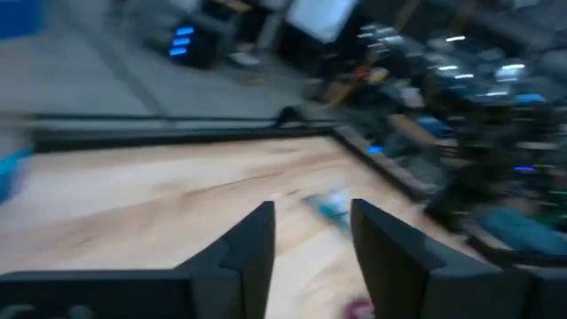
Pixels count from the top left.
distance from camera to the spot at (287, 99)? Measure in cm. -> 426.9 cm
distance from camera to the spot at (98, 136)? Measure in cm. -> 34.7 cm
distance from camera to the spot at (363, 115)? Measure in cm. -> 459.6 cm
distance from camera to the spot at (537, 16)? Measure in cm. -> 342.7 cm
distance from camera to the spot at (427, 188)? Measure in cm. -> 77.7 cm
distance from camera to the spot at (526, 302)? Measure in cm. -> 3.6 cm
